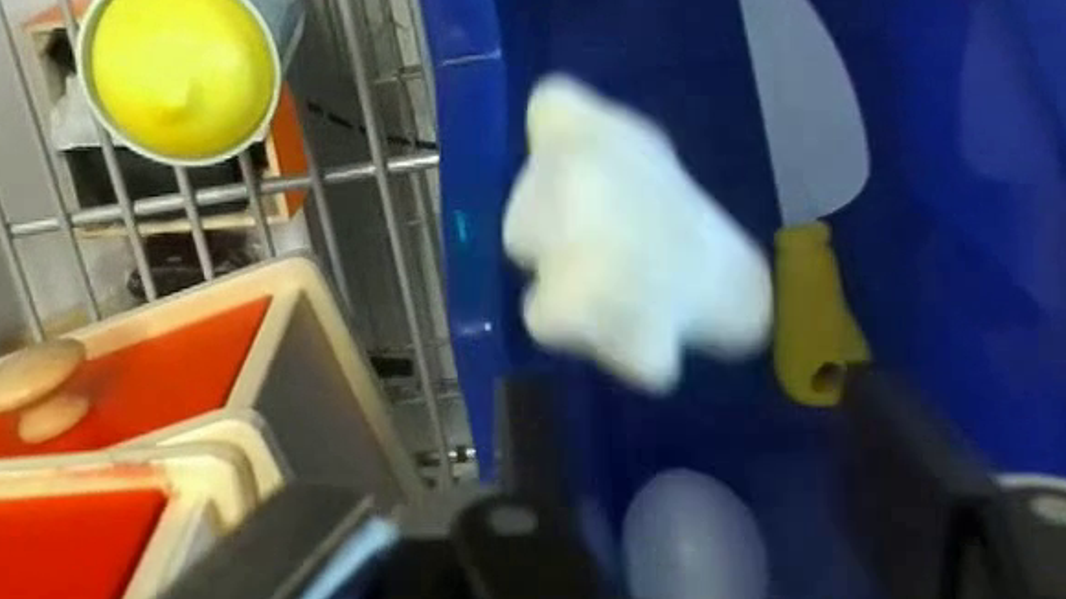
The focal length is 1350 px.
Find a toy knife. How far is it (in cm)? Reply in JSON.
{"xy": [813, 149], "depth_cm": 36.7}
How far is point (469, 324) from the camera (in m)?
0.272
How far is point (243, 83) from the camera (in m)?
0.314
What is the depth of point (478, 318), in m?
0.272
